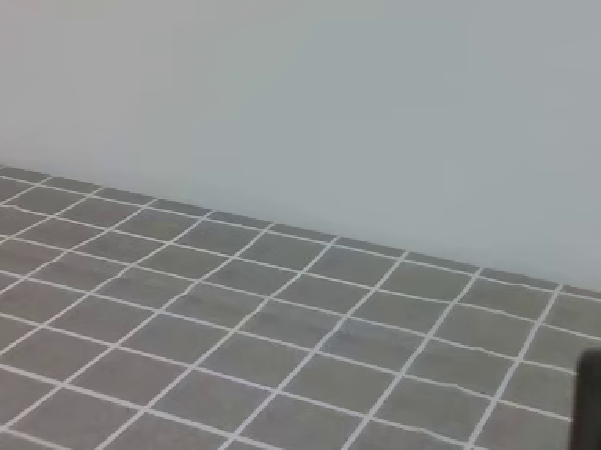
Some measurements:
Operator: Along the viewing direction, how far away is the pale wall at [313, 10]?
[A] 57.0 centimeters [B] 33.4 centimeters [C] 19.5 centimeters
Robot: A
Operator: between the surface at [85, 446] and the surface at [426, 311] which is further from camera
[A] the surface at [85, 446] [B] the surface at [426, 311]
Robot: B
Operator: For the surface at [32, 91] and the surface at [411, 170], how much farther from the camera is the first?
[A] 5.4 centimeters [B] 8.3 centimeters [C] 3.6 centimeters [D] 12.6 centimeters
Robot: D
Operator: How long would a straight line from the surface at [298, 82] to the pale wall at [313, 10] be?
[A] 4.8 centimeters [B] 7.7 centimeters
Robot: A
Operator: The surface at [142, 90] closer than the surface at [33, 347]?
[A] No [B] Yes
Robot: A
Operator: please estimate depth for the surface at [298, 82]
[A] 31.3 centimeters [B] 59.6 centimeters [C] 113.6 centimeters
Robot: B
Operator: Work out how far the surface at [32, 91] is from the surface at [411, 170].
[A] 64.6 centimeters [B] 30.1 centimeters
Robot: B
